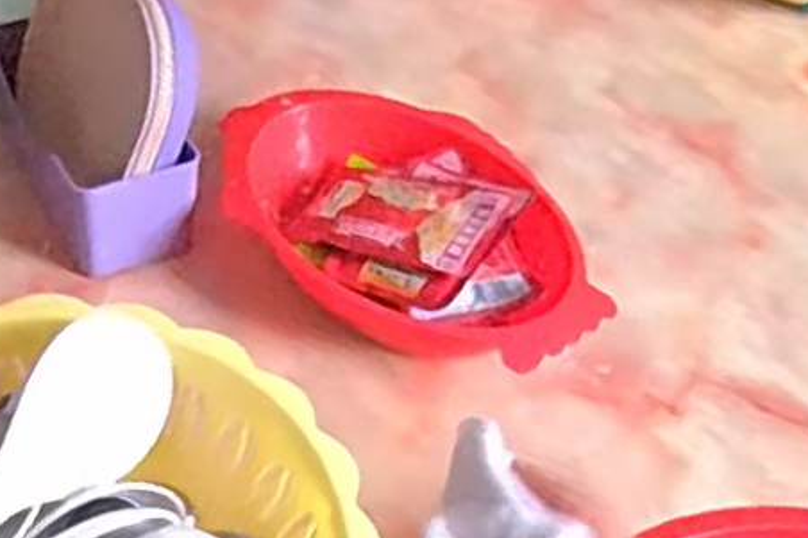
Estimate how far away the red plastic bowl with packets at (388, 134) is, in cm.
61.1
